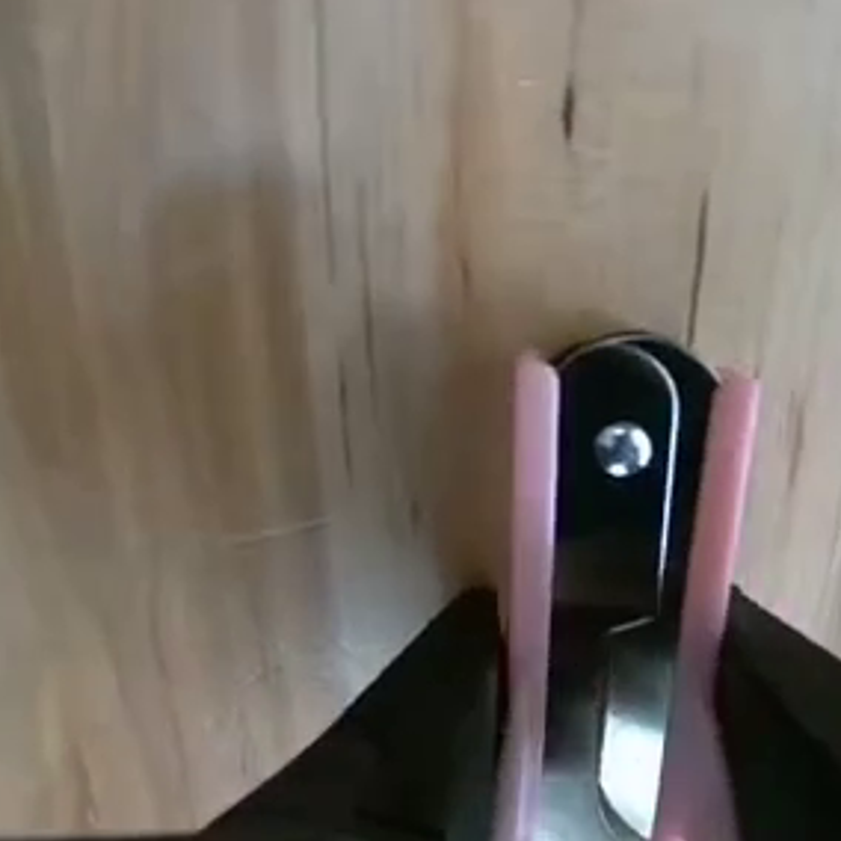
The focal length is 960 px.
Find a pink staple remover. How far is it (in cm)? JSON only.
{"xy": [632, 427], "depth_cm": 8.9}
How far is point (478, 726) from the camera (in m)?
0.076
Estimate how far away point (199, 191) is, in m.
0.080
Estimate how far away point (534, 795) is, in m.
0.097
